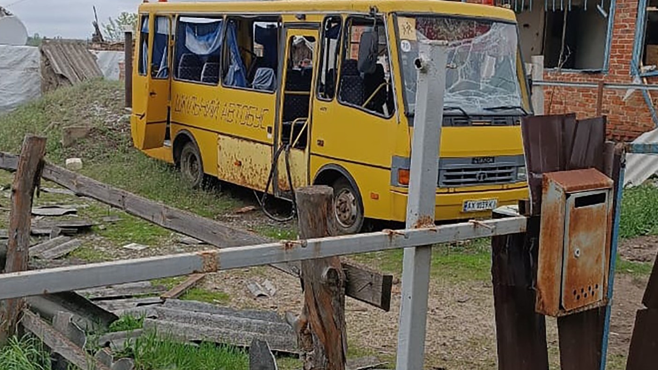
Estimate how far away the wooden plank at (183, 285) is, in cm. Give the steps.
Edges: (166, 298), (203, 273)
True size ≈ 37.4 cm
Size in the image = √((203 − 166)² + (298 − 273)²) = 45 px
Focal length ≈ 740 px
Depth = focal length × true size / size in the image = 740 × 37.4 / 45 = 615.0 cm
